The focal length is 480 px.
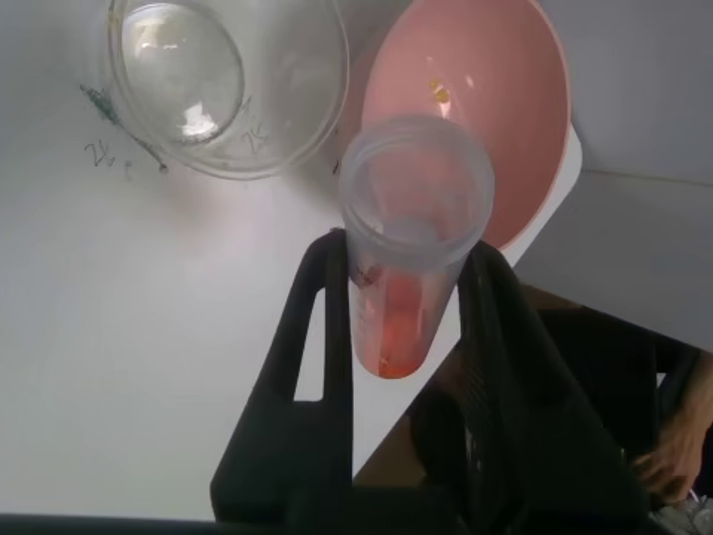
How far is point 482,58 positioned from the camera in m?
0.298

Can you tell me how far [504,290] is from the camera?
100 millimetres

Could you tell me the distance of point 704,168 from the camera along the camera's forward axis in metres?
0.355

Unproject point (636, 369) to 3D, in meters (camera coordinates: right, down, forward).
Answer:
(0.457, 0.166, 0.775)

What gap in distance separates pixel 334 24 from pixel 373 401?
0.262 meters

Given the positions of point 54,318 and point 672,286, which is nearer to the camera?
point 54,318

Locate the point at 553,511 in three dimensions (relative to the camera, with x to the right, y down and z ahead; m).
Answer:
(0.027, 0.033, 0.064)

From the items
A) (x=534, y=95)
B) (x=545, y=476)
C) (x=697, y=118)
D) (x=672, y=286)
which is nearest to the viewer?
(x=545, y=476)

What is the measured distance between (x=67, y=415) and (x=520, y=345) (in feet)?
0.856

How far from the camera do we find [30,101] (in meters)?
0.218

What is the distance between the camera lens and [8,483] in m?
0.253

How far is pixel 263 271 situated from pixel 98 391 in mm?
113

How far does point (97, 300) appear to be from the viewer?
253mm

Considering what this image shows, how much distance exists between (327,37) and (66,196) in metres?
0.165

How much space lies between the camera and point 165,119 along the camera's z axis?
24.6 cm

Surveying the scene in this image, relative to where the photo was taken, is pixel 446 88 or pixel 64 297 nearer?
pixel 64 297

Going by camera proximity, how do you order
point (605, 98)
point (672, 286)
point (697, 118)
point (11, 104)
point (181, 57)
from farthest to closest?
point (672, 286) → point (605, 98) → point (697, 118) → point (181, 57) → point (11, 104)

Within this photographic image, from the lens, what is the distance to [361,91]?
228 millimetres

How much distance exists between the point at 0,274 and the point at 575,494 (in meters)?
0.258

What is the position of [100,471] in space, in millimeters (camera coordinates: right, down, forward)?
(-148, 118, 276)

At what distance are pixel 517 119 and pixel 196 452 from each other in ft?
0.970

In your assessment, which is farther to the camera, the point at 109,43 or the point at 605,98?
the point at 605,98

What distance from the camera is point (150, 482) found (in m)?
0.294
